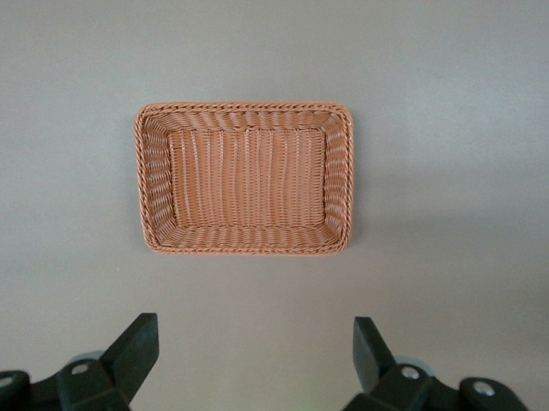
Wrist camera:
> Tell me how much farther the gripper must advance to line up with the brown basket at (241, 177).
~43.3 cm
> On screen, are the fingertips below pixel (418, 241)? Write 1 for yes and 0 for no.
1
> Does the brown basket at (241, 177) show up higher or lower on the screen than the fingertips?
higher
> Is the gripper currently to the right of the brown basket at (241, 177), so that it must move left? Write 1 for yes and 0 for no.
1
